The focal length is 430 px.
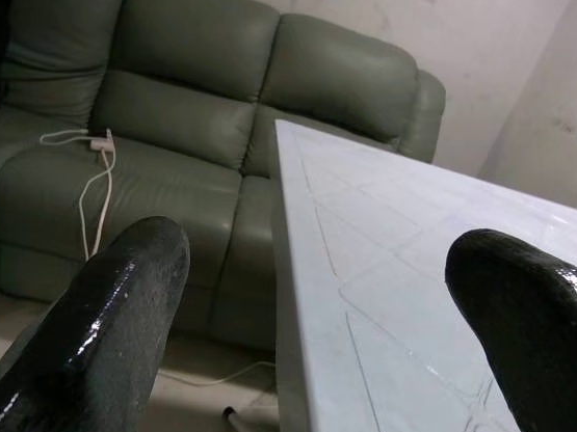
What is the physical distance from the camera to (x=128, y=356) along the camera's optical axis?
2.71 inches

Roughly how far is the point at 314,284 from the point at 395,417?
0.11 metres

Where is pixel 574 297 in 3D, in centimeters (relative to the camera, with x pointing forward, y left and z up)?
(6.7, -4.6, -1.3)

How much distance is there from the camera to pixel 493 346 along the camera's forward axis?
3.40 inches

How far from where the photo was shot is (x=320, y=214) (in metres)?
0.43

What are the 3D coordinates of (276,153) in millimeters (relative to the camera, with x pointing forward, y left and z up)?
(611, 18, 92)

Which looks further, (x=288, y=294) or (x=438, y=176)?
(x=438, y=176)

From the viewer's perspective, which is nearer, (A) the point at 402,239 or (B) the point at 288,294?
(B) the point at 288,294

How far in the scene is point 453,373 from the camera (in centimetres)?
25.4

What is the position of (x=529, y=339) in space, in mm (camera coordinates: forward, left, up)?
(74, -43, -22)

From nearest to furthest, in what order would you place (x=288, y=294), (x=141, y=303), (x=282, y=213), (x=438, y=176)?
(x=141, y=303) → (x=288, y=294) → (x=282, y=213) → (x=438, y=176)

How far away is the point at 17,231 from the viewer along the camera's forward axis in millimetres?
907

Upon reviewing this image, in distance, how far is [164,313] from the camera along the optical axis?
0.09 m

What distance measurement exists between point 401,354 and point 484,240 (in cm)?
18.4

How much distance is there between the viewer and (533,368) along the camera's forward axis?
0.07m

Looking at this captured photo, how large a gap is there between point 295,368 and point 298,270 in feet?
0.30

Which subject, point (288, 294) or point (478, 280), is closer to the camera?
point (478, 280)

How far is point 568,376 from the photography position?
0.216ft

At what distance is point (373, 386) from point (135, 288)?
0.602ft

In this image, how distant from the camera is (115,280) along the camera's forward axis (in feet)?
0.23

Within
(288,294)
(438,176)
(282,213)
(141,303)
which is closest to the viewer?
(141,303)

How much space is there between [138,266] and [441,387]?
0.22m

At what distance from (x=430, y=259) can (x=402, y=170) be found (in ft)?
1.14
